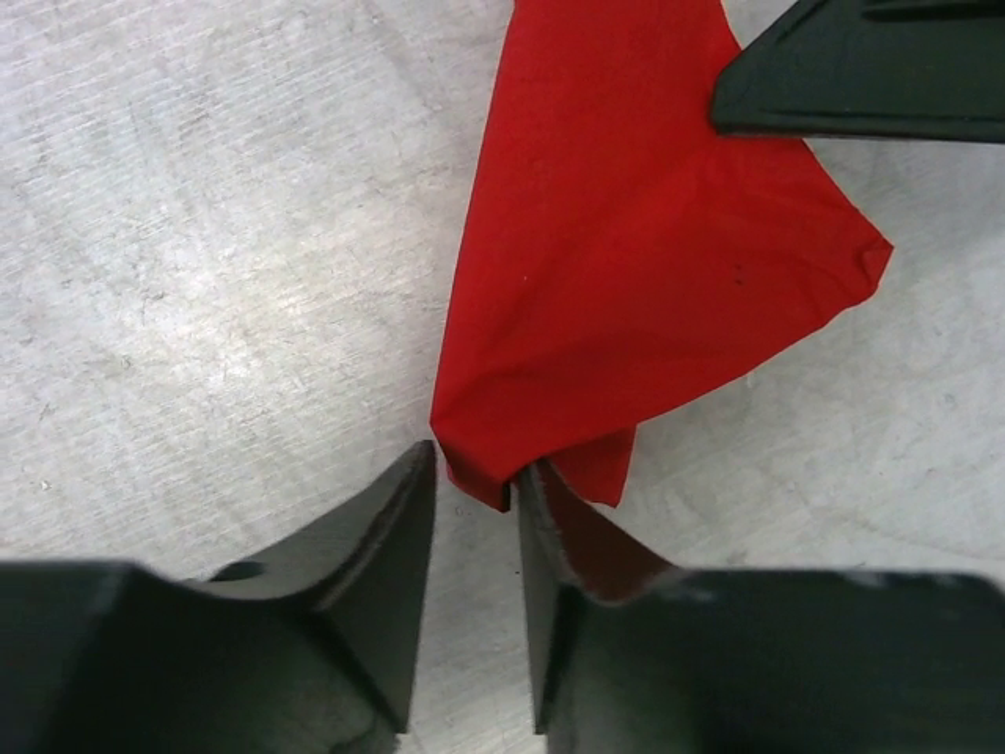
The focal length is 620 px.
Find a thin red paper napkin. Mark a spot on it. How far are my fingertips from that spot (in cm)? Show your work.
Where the fingertips would meet: at (478, 455), depth ~ 14.9 cm
Thin red paper napkin: at (647, 255), depth ~ 15.4 cm
Forward = object depth - fingertip depth = 15.4 - 14.9 = 0.5 cm
Right of the fingertips ~ 4.2 cm
Down from the fingertips ~ -4.9 cm
Distance = sqrt(forward**2 + right**2 + down**2) = sqrt(0.5**2 + 4.2**2 + (-4.9)**2) = 6.5 cm
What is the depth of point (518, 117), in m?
0.151
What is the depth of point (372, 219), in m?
0.164
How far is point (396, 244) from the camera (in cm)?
16.5
